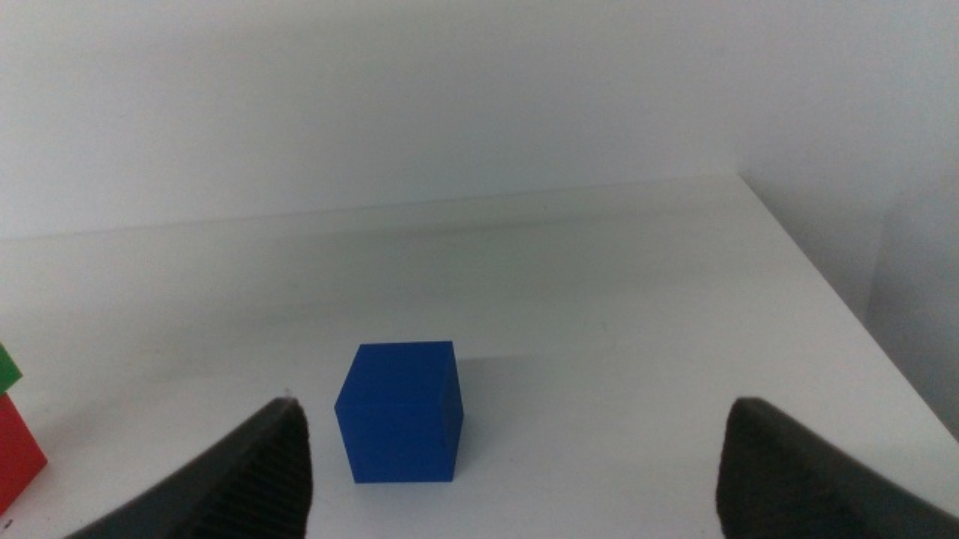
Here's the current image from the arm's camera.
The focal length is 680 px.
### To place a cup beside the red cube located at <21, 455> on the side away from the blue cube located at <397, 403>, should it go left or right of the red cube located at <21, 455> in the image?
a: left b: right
a

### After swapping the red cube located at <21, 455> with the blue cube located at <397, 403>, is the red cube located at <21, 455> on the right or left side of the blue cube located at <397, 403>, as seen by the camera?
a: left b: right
b

